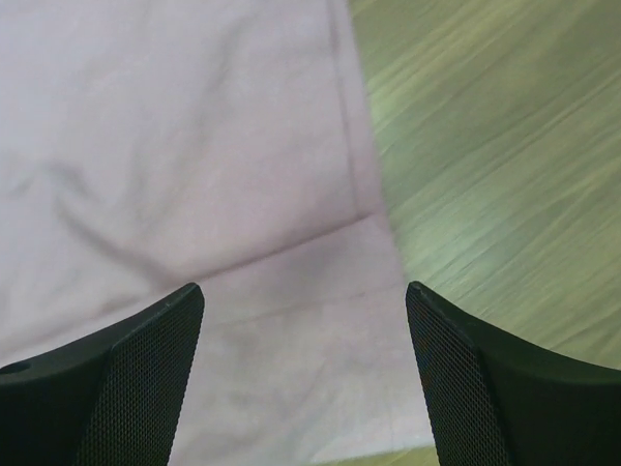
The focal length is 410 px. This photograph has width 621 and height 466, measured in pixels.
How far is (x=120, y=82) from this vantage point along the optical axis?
0.223 m

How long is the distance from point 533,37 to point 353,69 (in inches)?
3.91

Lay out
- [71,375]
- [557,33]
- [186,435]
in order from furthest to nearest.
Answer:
[186,435] → [557,33] → [71,375]

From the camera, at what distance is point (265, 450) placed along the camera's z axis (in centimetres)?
24.6

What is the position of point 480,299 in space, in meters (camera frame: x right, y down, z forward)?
(0.099, 0.039, 0.233)

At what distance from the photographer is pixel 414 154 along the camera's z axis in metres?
0.225

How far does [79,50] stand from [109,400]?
8.24 inches

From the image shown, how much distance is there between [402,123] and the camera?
0.733 ft

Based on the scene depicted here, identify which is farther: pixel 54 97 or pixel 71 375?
pixel 54 97

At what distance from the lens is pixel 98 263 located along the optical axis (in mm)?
234

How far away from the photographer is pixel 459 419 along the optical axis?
0.094 metres

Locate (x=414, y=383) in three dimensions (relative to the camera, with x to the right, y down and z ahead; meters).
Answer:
(0.062, 0.090, 0.240)

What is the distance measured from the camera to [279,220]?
0.755 feet

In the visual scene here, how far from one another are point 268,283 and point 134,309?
80 millimetres

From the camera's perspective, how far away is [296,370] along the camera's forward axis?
0.240 meters

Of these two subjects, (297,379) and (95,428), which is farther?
(297,379)

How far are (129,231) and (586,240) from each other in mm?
261

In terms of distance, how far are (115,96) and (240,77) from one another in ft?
0.229

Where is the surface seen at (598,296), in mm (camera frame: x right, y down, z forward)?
(169, 37, 232)

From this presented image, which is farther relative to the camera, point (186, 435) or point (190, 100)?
point (186, 435)

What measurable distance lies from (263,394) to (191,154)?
14.5cm

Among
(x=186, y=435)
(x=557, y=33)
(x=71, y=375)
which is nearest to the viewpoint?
(x=71, y=375)

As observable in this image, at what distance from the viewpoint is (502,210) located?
0.228 meters
